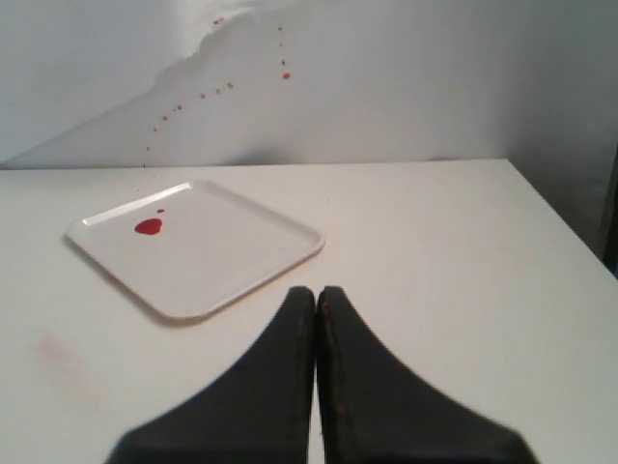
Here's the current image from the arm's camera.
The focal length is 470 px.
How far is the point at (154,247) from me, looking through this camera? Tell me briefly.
The point at (154,247) is at a depth of 558 mm.
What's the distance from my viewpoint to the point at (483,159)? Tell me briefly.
The depth of the point at (483,159) is 774 mm.
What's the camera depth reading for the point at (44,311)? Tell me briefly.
The point at (44,311) is at a depth of 459 mm.
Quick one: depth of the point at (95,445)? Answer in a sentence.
The distance between the camera and the point at (95,445) comes out to 326 mm.
